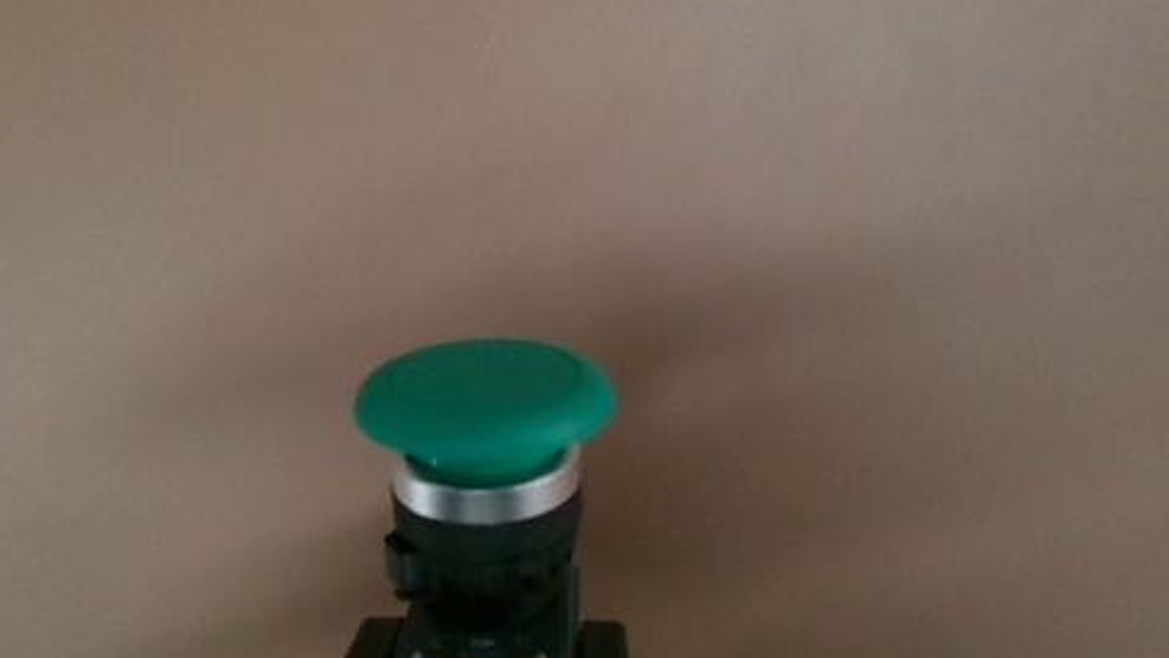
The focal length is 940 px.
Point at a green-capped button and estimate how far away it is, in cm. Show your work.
Pixel: (485, 410)
Edge pixels: (355, 412), (611, 412)
Span in the image = 611 - 355 = 256 px
Physical span ~ 3.8 cm
Distance from the camera = focal length * physical span / span in the image = 940 * 3.8 / 256 = 14.0 cm
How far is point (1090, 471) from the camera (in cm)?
27.7
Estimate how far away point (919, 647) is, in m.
0.295
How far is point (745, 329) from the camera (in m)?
0.285
